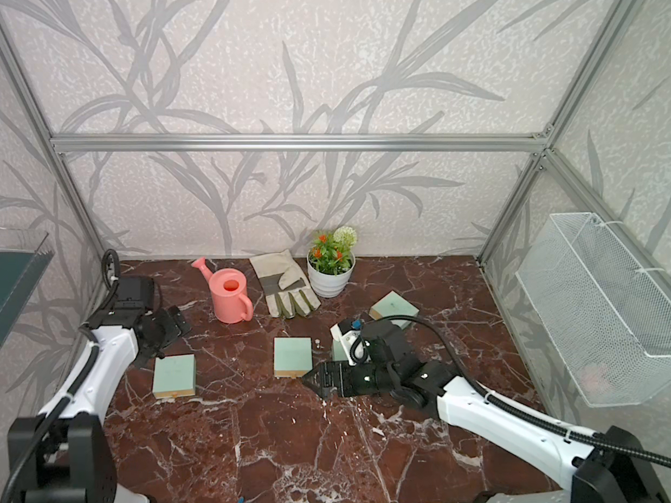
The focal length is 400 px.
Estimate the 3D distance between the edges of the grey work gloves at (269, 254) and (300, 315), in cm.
23.9
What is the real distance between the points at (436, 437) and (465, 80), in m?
0.79
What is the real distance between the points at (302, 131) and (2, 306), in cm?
72.5
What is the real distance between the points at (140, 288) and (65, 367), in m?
0.51
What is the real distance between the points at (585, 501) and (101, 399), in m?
0.56
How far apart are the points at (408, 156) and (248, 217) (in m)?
0.46
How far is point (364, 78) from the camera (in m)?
0.87
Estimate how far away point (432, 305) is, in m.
1.12
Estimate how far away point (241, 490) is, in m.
0.81
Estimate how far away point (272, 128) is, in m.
0.96
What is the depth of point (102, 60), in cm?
83.6
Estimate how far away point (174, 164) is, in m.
1.03
